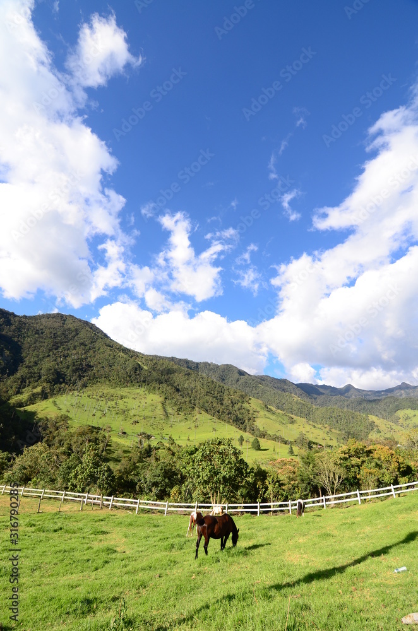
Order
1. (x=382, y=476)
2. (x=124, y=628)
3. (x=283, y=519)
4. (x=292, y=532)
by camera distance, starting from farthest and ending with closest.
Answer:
(x=382, y=476)
(x=283, y=519)
(x=292, y=532)
(x=124, y=628)

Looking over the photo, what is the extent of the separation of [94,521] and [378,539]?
1865 centimetres

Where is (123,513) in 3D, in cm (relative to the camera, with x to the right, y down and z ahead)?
(-774, 1790, 2500)

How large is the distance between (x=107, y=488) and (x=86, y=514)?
18.7 m

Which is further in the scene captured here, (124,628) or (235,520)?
(235,520)

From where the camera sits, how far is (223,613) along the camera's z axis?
6422 millimetres

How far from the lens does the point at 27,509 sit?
1002 inches

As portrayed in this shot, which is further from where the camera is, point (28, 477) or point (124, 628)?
point (28, 477)

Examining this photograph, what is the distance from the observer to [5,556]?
11.5 meters

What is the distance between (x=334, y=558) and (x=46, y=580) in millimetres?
9827

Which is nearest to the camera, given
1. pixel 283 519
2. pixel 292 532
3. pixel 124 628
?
pixel 124 628

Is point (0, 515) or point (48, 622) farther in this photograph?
point (0, 515)

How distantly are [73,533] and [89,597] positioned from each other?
11270 mm

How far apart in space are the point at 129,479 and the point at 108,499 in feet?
81.3

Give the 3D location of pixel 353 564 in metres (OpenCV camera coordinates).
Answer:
(4.61, 7.95, 8.83)

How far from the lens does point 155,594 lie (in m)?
7.65

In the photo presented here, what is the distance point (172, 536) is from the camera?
15.2m

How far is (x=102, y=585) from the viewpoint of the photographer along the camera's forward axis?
859 cm

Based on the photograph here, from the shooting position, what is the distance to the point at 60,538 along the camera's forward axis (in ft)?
50.0

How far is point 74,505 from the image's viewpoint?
1139 inches

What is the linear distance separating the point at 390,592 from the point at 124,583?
24.5 feet

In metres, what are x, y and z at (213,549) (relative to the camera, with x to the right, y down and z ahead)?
(0.17, 9.82, 11.58)

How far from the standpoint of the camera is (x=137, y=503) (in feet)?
91.1
